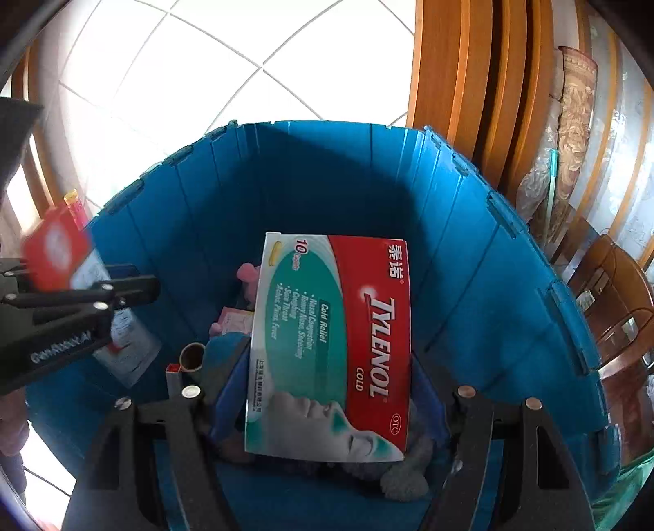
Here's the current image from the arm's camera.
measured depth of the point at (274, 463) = 269 mm
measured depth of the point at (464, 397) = 68 mm
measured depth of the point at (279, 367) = 98 mm
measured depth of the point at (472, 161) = 656 mm
